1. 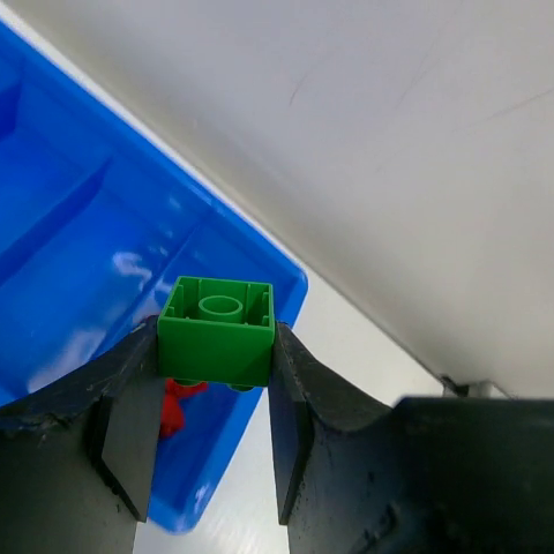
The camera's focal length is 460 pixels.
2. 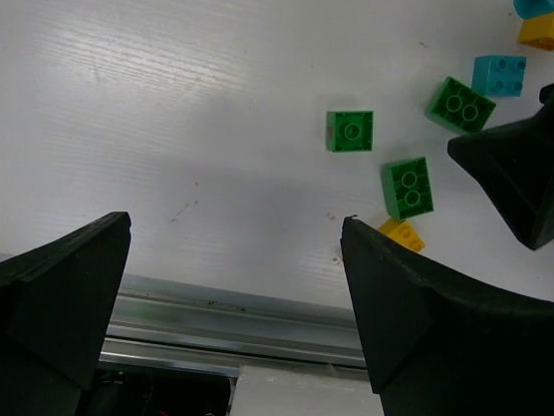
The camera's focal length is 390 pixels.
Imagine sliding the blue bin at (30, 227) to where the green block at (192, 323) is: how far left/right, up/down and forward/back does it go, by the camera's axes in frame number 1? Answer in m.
0.113 m to the right; 0.044 m down; 0.149 m back.
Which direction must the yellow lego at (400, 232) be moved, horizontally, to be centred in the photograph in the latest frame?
Left.
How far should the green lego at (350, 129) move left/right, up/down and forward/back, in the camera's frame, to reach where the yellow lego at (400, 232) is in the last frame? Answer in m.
0.048 m to the right; 0.084 m down; 0.018 m forward.
